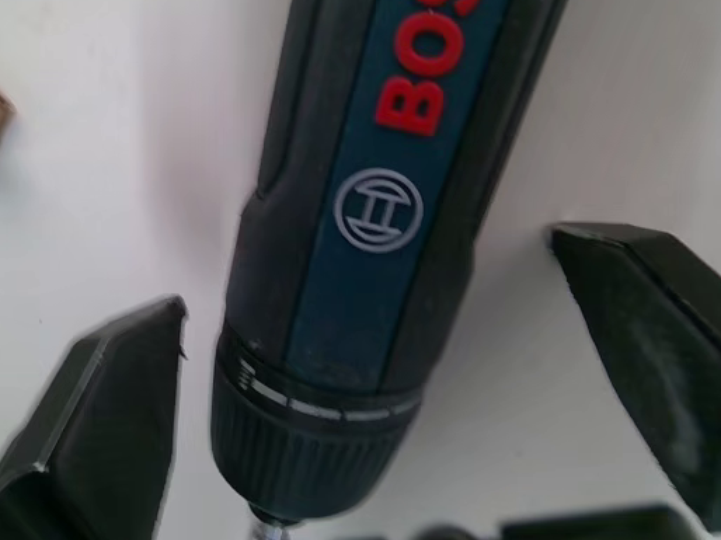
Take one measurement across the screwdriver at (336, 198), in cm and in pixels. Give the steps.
Real span ≈ 3.3 cm
Edge pixels: (258, 171), (471, 246)
Span in the image = √((471 − 258)² + (246 − 171)²) = 226 px
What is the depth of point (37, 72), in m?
0.108
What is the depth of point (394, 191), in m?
0.070
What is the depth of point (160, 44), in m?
0.099
